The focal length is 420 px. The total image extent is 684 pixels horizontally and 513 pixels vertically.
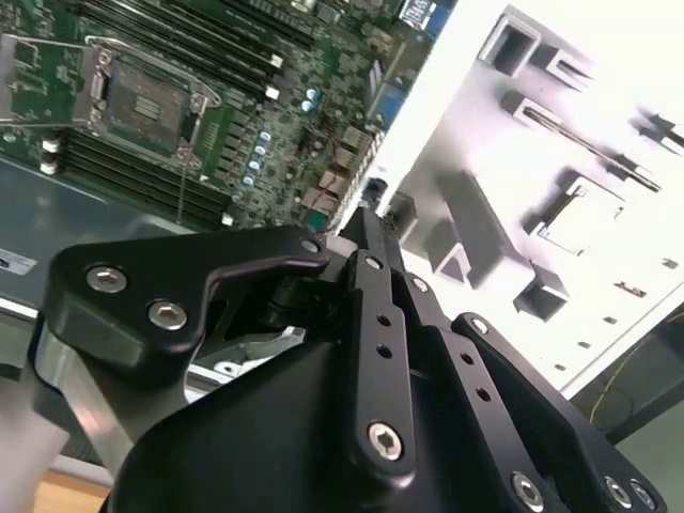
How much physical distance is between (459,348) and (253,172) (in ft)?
0.955

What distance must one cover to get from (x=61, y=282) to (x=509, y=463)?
0.077 meters

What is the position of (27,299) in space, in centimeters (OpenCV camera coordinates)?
(-19.1, 2.8, 25.6)

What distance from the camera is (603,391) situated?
5.471 feet

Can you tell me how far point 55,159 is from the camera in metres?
0.338

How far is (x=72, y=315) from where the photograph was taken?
0.214ft

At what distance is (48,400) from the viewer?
77mm

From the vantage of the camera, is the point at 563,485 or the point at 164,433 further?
the point at 563,485

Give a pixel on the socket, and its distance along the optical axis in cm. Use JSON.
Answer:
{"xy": [144, 103], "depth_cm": 32.4}

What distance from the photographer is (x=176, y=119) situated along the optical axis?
32.9 centimetres

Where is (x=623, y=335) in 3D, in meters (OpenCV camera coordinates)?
(0.307, 0.088, 0.454)

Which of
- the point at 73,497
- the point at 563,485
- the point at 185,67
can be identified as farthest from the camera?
the point at 73,497

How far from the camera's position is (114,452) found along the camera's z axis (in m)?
0.063

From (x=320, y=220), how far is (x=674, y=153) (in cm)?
28.8

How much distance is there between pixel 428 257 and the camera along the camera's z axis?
405 millimetres

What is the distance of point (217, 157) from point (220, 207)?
0.044m

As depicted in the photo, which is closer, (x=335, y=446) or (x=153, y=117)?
(x=335, y=446)

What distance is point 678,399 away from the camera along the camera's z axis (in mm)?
1639
